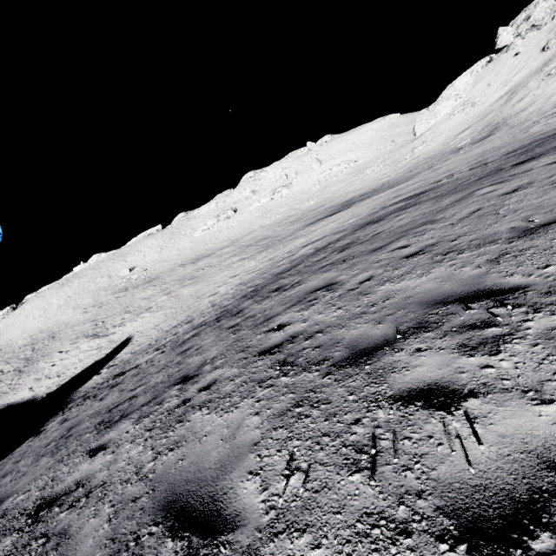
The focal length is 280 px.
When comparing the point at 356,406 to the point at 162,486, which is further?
the point at 162,486

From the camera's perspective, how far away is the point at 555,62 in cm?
3362

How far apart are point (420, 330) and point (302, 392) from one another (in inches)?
67.3

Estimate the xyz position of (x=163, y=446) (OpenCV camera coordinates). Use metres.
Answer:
(-1.65, 2.44, 4.03)

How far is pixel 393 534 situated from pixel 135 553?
7.30 feet

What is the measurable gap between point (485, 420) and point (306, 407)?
1.68 metres

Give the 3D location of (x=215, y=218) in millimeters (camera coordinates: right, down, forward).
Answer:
(-15850, -15185, 70938)

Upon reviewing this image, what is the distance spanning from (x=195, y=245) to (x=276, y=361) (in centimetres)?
6505

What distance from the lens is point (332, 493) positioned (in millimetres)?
2121

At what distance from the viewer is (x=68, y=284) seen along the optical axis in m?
67.9

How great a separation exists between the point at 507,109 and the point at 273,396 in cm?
4807

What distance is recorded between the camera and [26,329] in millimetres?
54812

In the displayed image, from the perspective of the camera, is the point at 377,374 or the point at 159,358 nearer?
the point at 377,374

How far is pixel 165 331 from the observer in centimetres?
2386

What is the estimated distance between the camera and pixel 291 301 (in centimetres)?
820

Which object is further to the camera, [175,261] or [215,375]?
[175,261]

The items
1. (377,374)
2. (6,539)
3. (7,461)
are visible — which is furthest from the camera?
(7,461)

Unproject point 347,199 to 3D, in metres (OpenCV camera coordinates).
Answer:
(10.64, -11.97, 42.31)

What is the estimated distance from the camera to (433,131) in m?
49.7

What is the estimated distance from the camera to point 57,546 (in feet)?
10.2

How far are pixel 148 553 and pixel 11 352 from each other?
60.5 m

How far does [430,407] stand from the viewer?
246cm

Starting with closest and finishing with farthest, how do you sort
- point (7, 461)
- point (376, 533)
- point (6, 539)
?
point (376, 533)
point (6, 539)
point (7, 461)
